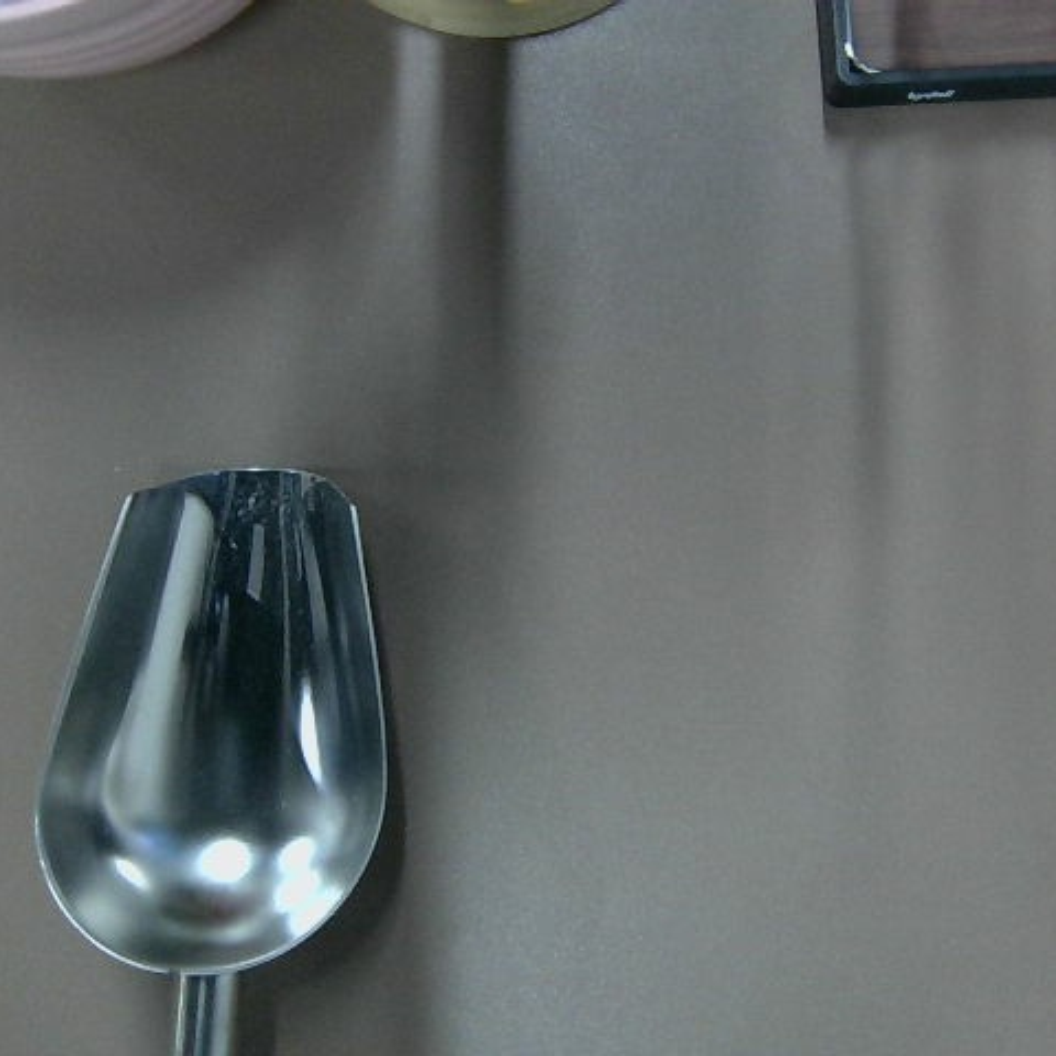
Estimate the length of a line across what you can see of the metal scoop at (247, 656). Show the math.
True span ≈ 14.7 cm
Edge pixels: (169, 971), (294, 471)
Span in the image = √((294 - 169)² + (971 - 471)²) = 515 px
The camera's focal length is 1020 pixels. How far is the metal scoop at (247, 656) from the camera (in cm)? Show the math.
Distance from the camera = focal length × true span / span in the image = 1020 × 14.7 / 515 = 29.1 cm
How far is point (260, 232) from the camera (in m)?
0.334
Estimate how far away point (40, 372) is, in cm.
32.8
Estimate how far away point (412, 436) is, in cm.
33.4
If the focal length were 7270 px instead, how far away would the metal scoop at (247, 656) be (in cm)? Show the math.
Distance from the camera = focal length × true span / span in the image = 7270 × 14.7 / 515 = 207.5 cm
